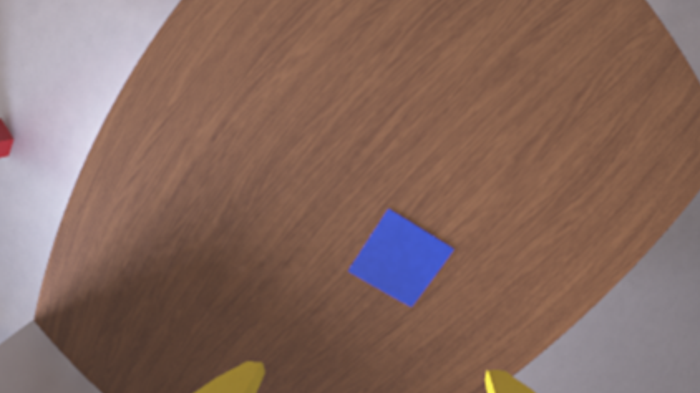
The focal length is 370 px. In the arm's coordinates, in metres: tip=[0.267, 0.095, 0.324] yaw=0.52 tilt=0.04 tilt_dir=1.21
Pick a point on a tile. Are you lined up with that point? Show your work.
Tile: pixel (400, 257)
Spot straight below the gripper: (387, 200)
Error right in the picture: about 0.011 m
Error up in the picture: about -0.053 m
Picture right, in the arm's axes = (cos(yaw), sin(yaw)) = (cos(0.52), sin(0.52)) = (0.868, 0.497)
Picture up, in the arm's axes = (-sin(yaw), cos(yaw)) = (-0.497, 0.868)
Move = error right * picture right + error up * picture up = 0.011 * (0.868, 0.497) + (-0.053) * (-0.497, 0.868) = (0.036, -0.041) m
Target = tip + move = (0.267, 0.095) + (0.036, -0.041) = (0.303, 0.054) m
Length of the move = sqrt(0.036^2 + (-0.041)^2) = 0.055 m
Lined up (within 0.02 m)? 0.055 >= 0.02, so no
